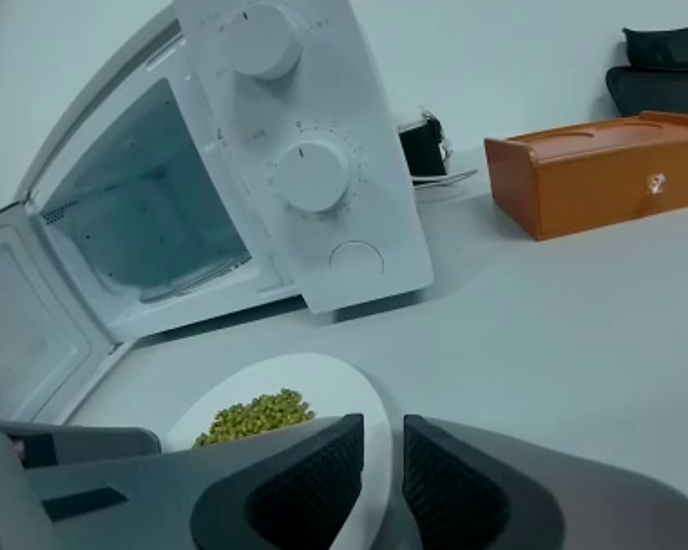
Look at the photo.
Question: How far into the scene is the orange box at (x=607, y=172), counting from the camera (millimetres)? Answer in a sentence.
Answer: From the viewpoint of this photo, the orange box at (x=607, y=172) is 155 mm away.

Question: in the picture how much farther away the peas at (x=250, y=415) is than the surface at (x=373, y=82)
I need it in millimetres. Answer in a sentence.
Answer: Taking the surface at (x=373, y=82) as the reference, the peas at (x=250, y=415) is farther away by 23 mm.

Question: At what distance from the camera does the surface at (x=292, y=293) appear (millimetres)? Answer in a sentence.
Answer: The z-distance from the camera to the surface at (x=292, y=293) is 241 mm.

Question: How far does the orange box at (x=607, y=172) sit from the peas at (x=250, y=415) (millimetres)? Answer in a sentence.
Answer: In the real scene, the peas at (x=250, y=415) and the orange box at (x=607, y=172) are separated by 314 mm, point to point.

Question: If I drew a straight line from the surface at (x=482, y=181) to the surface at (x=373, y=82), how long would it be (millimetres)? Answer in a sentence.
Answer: A string stretched from the surface at (x=482, y=181) to the surface at (x=373, y=82) would measure 352 mm.

